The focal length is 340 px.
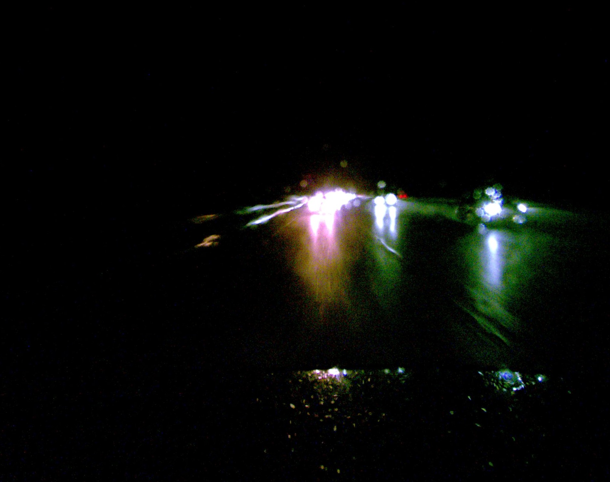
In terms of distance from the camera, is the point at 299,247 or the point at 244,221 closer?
the point at 299,247

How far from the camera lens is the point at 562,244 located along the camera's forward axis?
9.60 meters

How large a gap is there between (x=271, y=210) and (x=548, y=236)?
83.5ft

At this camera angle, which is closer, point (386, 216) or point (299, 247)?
point (299, 247)

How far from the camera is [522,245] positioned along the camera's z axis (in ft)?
32.2

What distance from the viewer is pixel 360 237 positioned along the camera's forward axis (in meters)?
12.7

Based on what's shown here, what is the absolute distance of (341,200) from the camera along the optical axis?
233ft

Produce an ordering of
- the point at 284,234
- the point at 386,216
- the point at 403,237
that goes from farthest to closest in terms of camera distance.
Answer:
the point at 386,216, the point at 284,234, the point at 403,237

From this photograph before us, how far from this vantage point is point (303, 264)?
832 cm

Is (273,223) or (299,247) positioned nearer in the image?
(299,247)

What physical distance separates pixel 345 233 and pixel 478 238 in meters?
5.11

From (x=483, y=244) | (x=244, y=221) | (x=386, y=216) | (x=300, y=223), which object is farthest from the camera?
(x=386, y=216)

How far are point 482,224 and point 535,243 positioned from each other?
585 centimetres

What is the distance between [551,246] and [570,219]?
9820mm

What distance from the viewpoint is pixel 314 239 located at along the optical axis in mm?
12825

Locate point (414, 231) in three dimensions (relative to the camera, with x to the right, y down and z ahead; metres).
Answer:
(4.65, -0.36, 14.10)

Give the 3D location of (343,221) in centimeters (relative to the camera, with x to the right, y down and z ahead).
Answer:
(233, -114, 2028)

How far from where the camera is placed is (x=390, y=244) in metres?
10.8

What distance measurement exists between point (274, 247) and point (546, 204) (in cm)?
1953

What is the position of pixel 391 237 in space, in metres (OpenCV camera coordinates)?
(3.21, -0.13, 12.45)

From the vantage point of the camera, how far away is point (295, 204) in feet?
172

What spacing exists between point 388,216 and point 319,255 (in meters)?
14.4

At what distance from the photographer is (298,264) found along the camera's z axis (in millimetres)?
8262
